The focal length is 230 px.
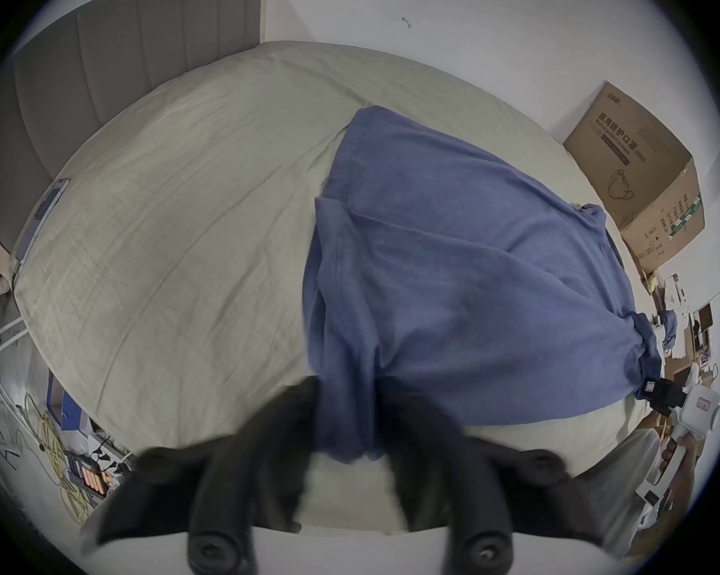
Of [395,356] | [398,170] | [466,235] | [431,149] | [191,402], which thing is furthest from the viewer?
[431,149]

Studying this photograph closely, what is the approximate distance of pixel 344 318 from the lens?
136 mm

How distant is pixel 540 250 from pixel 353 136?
0.795 feet

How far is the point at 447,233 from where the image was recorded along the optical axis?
178mm

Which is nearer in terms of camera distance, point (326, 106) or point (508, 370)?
point (508, 370)

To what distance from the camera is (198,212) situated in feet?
0.463

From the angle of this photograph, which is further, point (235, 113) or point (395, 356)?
point (235, 113)

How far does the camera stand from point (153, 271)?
0.116 m

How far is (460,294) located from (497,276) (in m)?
0.047

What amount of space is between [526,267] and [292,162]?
24.1cm

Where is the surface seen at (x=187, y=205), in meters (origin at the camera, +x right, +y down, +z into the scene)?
(-0.139, -0.066, 0.142)

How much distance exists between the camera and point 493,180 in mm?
231

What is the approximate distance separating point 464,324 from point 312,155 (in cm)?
19.6

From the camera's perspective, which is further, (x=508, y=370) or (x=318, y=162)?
(x=318, y=162)

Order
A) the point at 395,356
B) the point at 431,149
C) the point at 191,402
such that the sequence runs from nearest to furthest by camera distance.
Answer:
the point at 191,402 < the point at 395,356 < the point at 431,149

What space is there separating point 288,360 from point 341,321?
39 millimetres

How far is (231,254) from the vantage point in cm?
13.4

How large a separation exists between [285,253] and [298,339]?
0.186ft

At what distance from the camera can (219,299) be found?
121 mm

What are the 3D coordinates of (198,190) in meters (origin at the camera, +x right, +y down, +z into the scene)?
(-0.136, -0.082, 0.150)

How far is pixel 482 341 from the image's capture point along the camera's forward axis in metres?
0.159

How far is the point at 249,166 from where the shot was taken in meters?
0.169

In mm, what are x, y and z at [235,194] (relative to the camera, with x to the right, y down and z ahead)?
(-98, -73, 154)
